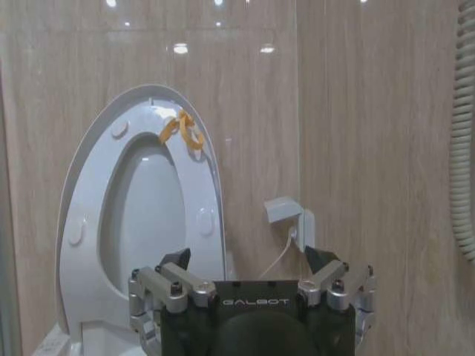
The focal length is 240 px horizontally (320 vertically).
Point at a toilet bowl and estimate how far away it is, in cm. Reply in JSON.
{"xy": [141, 199], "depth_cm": 62.3}
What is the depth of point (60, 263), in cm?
54.0
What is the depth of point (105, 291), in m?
0.54
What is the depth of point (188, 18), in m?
0.86
